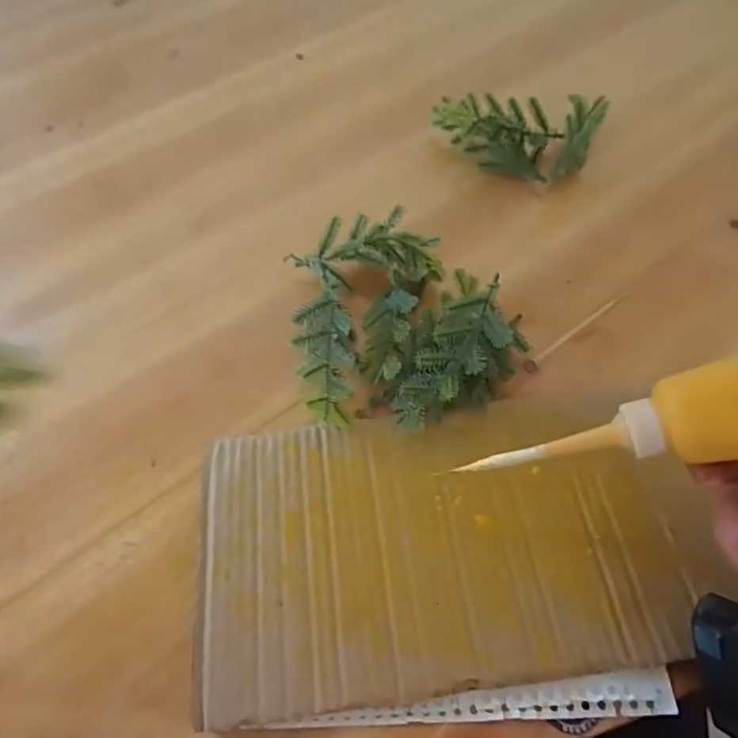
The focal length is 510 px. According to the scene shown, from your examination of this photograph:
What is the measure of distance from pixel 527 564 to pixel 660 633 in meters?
0.08

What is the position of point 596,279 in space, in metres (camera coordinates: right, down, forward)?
(0.187, -0.074, 0.420)

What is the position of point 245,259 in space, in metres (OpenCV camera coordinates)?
(-0.109, -0.096, 0.449)

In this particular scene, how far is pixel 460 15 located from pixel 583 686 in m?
0.73

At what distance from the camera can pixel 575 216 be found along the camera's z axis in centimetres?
45.8

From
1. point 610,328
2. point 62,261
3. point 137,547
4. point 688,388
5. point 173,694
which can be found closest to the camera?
point 688,388

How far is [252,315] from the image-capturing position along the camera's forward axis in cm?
42.0

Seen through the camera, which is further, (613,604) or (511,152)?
(511,152)

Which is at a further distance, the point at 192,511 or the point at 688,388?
the point at 192,511

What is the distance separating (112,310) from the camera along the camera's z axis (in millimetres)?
423

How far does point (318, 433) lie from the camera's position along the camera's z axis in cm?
35.3

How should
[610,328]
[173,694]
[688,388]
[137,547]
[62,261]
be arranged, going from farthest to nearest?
1. [62,261]
2. [610,328]
3. [137,547]
4. [173,694]
5. [688,388]

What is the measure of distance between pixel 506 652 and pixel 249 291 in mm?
321

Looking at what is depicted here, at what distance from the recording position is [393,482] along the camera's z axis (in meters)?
0.33

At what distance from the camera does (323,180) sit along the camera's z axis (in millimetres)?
512

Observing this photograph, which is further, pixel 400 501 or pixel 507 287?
pixel 507 287

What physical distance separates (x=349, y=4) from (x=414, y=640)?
747 mm

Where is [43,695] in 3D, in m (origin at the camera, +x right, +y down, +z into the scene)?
(-0.182, 0.182, 0.285)

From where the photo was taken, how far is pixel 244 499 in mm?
331

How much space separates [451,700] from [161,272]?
0.38 metres

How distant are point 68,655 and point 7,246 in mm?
360

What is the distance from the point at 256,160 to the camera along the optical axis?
0.52 m

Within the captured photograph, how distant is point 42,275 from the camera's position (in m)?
0.45
